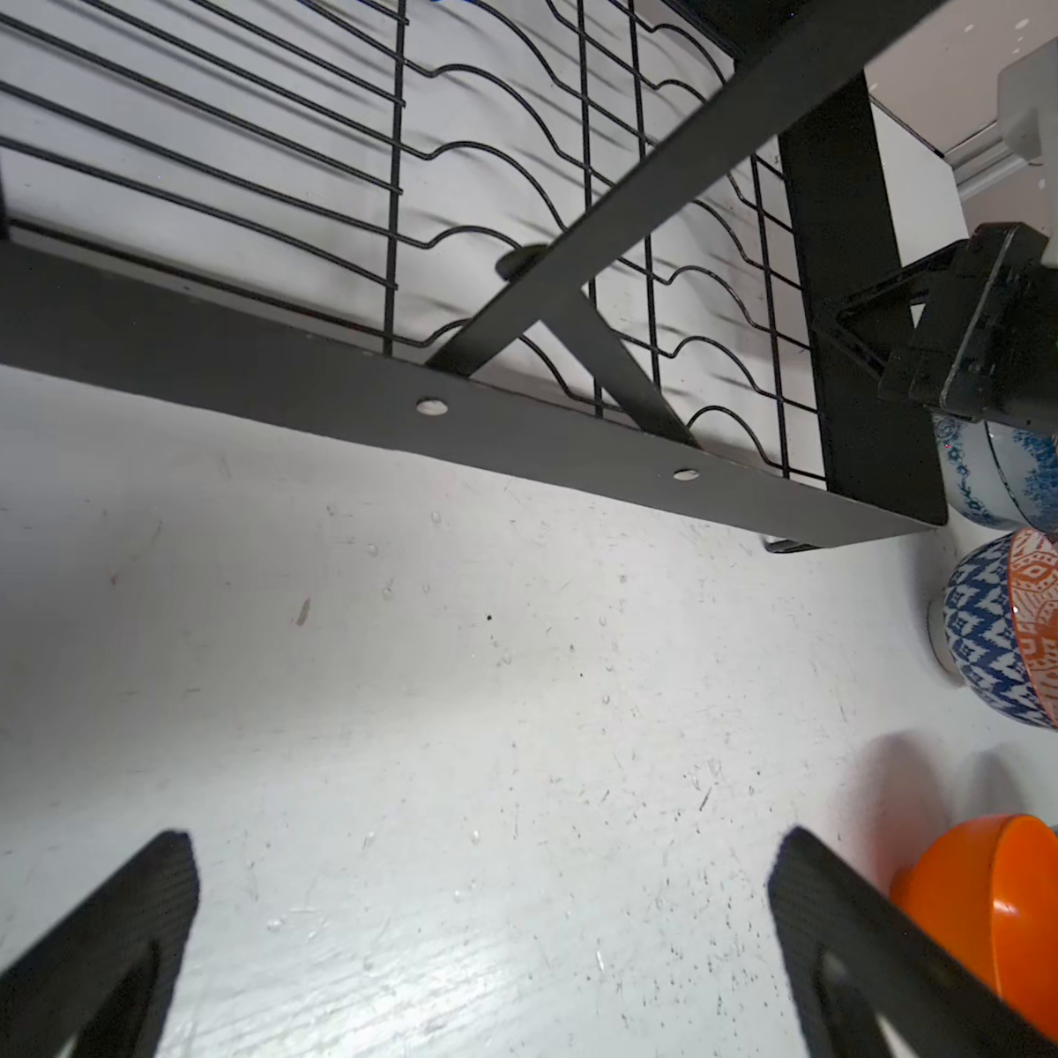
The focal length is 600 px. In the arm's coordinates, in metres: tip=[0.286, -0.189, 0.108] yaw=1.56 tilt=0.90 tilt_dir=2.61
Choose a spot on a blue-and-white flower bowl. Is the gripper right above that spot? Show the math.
Blue-and-white flower bowl: pixel (993, 481)
Spot straight below the gripper: (297, 789)
Error right in the image ~ 0.402 m
Error up in the image ~ 0.142 m
Image right, in the arm's axes = (cos(yaw), sin(yaw)) = (cos(1.56), sin(1.56)) = (0.011, 1.000)
Image up, in the arm's axes = (-sin(yaw), cos(yaw)) = (-1.000, 0.011)
Move = error right * image right + error up * image up = 0.402 * (0.011, 1.000) + 0.142 * (-1.000, 0.011) = (-0.138, 0.404) m
Goal = tip + move = (0.286, -0.189) + (-0.138, 0.404) = (0.148, 0.215) m
Distance to move = sqrt((-0.138)**2 + 0.404**2) = 0.427 m
Lined up (within 0.02 m)? 0.427 >= 0.02, so no
